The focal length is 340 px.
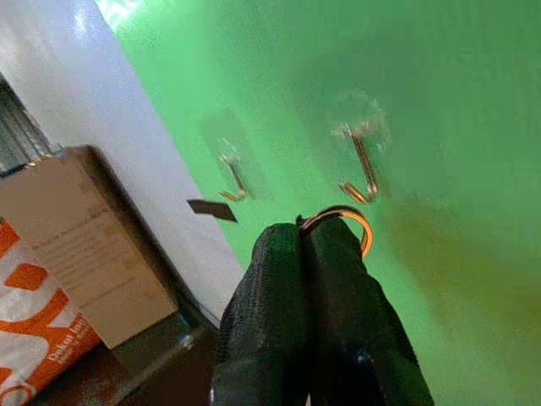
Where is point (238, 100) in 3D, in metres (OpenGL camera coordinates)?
(-0.013, 0.042, -0.147)

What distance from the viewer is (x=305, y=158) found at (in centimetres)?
13.0

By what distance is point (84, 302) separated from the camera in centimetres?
66.3

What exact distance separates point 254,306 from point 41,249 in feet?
2.33

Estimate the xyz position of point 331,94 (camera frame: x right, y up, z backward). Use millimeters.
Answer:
(19, 31, -102)

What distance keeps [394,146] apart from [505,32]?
0.04 m

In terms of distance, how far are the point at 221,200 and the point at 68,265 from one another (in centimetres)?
54.4

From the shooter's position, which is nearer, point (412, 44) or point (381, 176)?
point (412, 44)

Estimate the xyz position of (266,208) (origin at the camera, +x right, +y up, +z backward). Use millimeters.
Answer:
(-1, -5, -184)

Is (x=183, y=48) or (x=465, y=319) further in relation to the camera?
(x=183, y=48)

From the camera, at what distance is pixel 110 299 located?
0.67m

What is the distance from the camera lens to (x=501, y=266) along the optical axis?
3.42 inches

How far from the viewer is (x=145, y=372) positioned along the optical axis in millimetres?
578

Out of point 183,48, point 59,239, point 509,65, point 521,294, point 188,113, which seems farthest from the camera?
point 59,239

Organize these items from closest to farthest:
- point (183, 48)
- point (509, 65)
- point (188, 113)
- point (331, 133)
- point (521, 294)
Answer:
point (509, 65) < point (521, 294) < point (331, 133) < point (183, 48) < point (188, 113)

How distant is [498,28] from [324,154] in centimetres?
6.2

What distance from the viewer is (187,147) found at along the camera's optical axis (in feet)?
0.78

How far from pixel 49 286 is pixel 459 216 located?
2.533 feet

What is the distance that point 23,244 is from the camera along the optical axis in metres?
0.66

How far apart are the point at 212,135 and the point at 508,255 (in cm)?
14.8

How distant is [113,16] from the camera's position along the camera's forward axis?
21.5 cm

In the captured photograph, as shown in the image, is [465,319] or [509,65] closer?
[509,65]

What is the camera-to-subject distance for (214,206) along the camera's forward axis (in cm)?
26.7
